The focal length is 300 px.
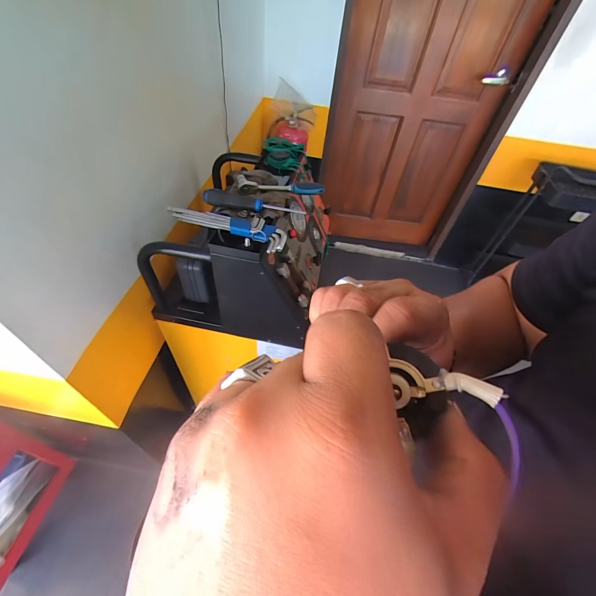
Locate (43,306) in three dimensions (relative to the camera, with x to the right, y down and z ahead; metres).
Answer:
(-0.653, 0.021, 0.773)

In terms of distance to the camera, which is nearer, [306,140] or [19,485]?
[19,485]

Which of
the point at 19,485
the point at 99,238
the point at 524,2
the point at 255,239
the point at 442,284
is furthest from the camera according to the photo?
the point at 442,284

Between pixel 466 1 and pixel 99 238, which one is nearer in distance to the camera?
pixel 99 238

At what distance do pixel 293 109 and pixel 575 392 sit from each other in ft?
4.924

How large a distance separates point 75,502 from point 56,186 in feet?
3.337

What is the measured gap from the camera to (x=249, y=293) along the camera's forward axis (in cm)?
58.3

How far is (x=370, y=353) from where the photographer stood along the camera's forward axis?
0.083m

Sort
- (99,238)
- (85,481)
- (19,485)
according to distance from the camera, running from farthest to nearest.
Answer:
(85,481) → (19,485) → (99,238)

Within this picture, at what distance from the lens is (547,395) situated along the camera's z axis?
8.37 inches

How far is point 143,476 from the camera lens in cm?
111.5

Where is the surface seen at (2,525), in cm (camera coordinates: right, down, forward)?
(-83.5, 64.1, 84.9)

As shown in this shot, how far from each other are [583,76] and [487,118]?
347 mm

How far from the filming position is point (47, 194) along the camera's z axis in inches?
28.07

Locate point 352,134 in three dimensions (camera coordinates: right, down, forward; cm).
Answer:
(27.2, -81.7, 150.0)

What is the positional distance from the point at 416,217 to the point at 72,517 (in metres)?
2.278

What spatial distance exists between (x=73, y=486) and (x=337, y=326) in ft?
4.492

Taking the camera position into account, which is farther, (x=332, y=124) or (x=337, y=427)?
(x=332, y=124)

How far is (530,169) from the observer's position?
4.905 feet

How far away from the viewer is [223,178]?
3.624 ft

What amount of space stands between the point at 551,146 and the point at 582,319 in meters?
1.713

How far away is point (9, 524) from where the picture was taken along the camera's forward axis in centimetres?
85.7

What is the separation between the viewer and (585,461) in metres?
0.175
